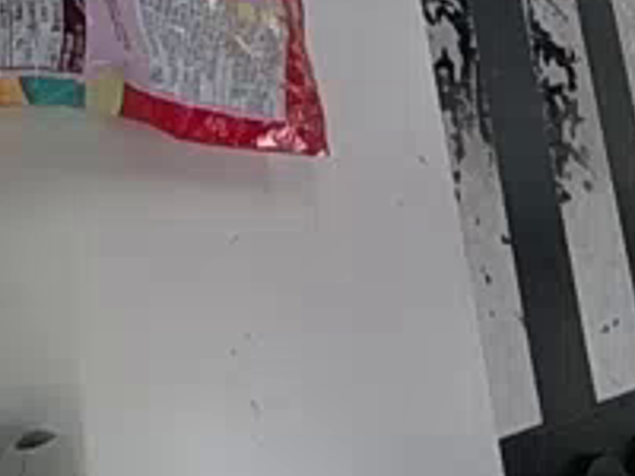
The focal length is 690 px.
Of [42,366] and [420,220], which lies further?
[420,220]

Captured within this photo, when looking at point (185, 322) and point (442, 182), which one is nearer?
point (185, 322)

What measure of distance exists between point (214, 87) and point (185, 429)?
169 mm

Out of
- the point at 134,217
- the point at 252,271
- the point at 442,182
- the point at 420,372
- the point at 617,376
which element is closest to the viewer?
the point at 134,217

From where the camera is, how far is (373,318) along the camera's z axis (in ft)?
1.454

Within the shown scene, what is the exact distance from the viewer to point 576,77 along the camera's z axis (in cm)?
253.0

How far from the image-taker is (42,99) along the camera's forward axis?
26.8 cm

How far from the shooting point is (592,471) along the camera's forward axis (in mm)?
2082

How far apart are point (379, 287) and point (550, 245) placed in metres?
1.859

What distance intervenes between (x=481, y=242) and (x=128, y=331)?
1.696 metres

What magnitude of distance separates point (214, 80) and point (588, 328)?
7.070 feet

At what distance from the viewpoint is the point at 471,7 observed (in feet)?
6.946

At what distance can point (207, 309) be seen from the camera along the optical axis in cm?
35.6

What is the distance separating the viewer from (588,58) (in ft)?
8.627

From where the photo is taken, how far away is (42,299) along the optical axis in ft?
0.966

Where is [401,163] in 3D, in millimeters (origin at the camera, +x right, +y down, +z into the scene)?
(57, -53, 491)

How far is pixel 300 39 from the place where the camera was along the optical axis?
39.0 centimetres

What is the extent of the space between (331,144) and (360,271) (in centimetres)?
8.3

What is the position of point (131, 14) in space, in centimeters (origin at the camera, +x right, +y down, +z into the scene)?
(-8.1, -9.8, 28.9)

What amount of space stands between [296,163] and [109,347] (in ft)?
0.541

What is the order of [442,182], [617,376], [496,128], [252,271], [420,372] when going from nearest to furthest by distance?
1. [252,271]
2. [420,372]
3. [442,182]
4. [496,128]
5. [617,376]

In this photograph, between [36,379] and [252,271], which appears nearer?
[36,379]

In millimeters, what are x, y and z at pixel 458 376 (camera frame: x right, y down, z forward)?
(95, 94, 496)
